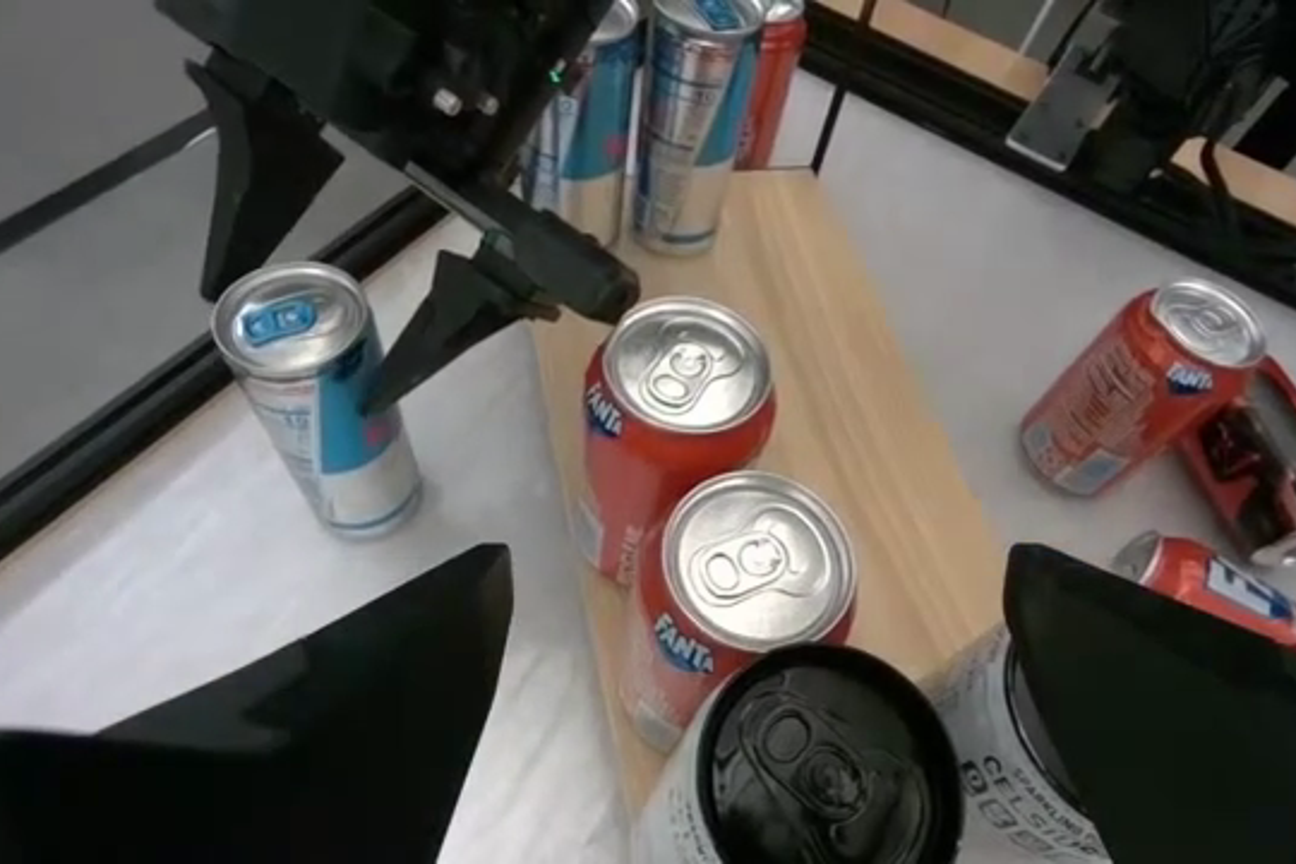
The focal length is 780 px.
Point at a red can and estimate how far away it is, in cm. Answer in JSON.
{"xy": [678, 380], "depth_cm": 24.2}
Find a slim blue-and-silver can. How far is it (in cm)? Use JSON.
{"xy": [294, 325], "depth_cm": 27.4}
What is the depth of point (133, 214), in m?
1.621
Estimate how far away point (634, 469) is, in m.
0.243
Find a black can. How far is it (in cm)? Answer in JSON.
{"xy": [1290, 493], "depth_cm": 40.4}
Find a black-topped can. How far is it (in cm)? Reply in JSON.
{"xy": [810, 771], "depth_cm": 15.3}
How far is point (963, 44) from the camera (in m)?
0.694
